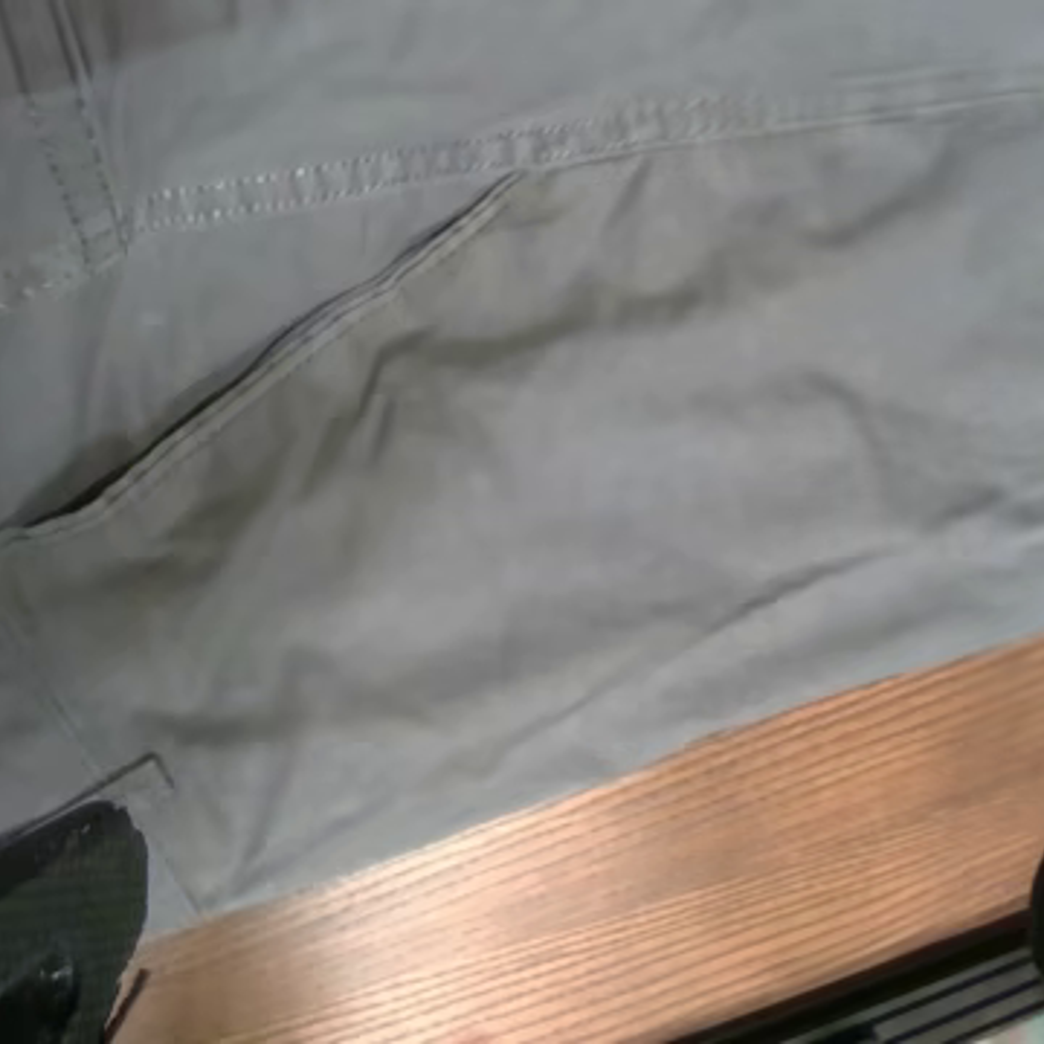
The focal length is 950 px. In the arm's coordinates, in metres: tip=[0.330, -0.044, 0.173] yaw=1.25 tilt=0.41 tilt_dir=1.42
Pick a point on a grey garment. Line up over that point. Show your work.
Grey garment: pixel (375, 401)
Spot straight below the gripper: (321, 406)
Gap right in the image ≈ 0.015 m
Gap up in the image ≈ 0.000 m
Image right, in the arm's axes = (cos(yaw), sin(yaw)) = (cos(1.25), sin(1.25)) = (0.315, 0.949)
Image up, in the arm's axes = (-sin(yaw), cos(yaw)) = (-0.949, 0.315)
Move = gap right × image right + gap up × image up = 0.015 × (0.315, 0.949) + 0.000 × (-0.949, 0.315) = (0.005, 0.014) m
Goal = tip + move = (0.330, -0.044) + (0.005, 0.014) = (0.335, -0.030) m
Length of the move = √(0.005² + 0.014²) = 0.015 m
Lined up to begin with (within 0.02 m)? 0.015 < 0.02, so yes
